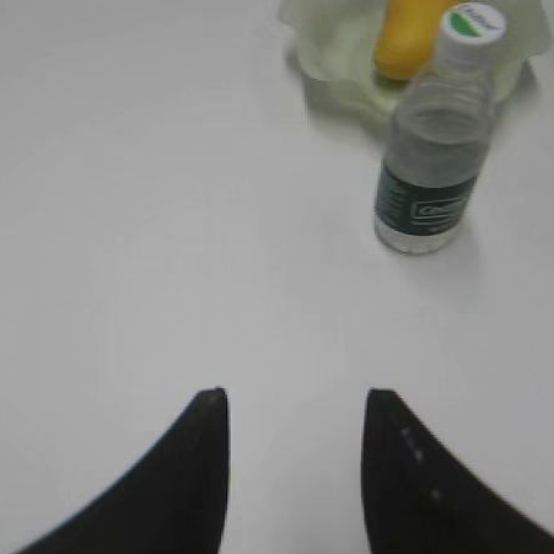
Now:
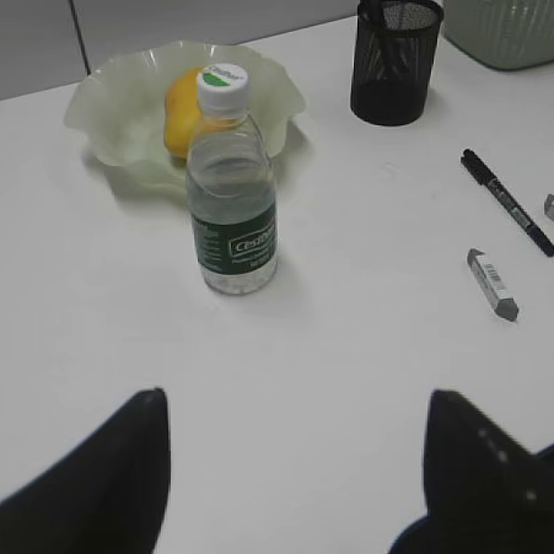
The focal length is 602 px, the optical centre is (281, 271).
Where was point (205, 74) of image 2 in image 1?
[454, 15]
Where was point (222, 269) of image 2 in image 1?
[398, 226]
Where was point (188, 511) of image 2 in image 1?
[300, 467]
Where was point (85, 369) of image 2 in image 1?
[237, 288]
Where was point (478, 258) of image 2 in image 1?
out of view
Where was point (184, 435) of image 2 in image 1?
[314, 388]
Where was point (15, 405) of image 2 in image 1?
[167, 305]
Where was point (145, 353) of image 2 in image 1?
[297, 289]
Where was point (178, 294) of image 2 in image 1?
[345, 235]
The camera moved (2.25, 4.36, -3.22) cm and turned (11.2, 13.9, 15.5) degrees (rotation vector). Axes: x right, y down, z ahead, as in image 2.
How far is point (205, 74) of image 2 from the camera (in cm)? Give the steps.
Match in image 1: (454, 15)
Lens distortion: small
With the camera's turn undone = (454, 15) rotated by (-11.2, -13.9, -15.5) degrees = (246, 134)
Disparity in y = 134 − 74 = 60 px
Pixels from centre = 134 − 271 = -137 px
Depth = (focal length × move down − pixels from centre × move ahead) / disparity = (602 × 4.36 − (-137) × (-3.22)) / 60 = (2624.72 − 441.14) / 60 = 2183.58 / 60 = 36.4 cm
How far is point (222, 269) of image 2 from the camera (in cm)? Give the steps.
Match in image 1: (398, 226)
Lens distortion: small
With the camera's turn undone = (398, 226) rotated by (-11.2, -13.9, -15.5) degrees = (252, 333)
Disparity in y = 333 − 269 = 64 px
Pixels from centre = 333 − 271 = 62 px
Depth = (focal length × move down − pixels from centre × move ahead) / disparity = (602 × 4.36 − 62 × (-3.22)) / 64 = (2624.72 − (-199.64)) / 64 = 2824.36 / 64 = 44.1 cm
